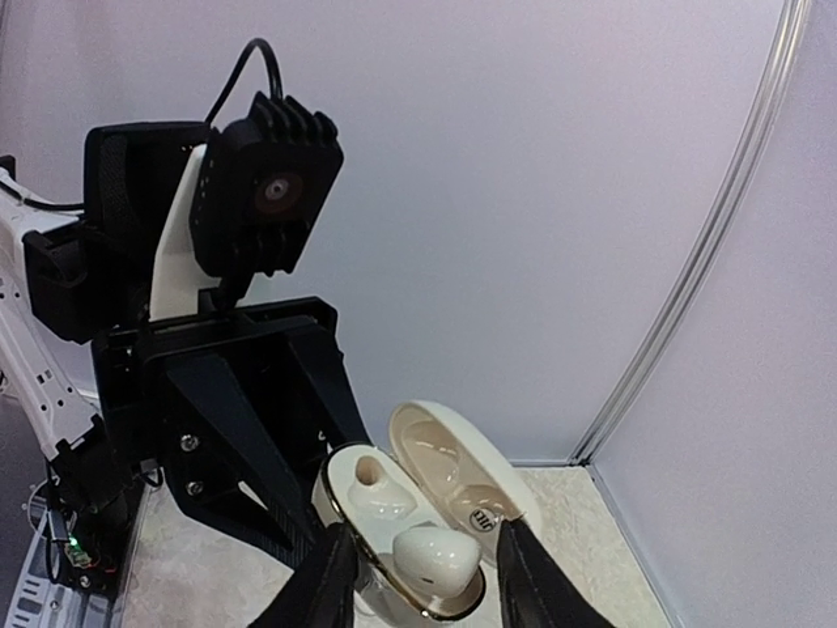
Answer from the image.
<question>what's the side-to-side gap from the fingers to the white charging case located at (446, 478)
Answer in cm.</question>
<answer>right by 0.6cm</answer>
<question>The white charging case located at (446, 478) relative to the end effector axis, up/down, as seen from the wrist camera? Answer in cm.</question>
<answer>up by 0.3cm</answer>
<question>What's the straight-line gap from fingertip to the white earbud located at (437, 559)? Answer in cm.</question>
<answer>1.1cm</answer>
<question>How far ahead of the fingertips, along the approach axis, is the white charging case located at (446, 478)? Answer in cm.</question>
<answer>1.8cm</answer>
